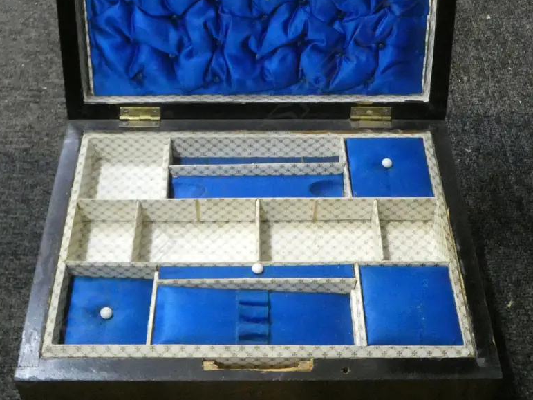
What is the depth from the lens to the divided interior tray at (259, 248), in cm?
66.5
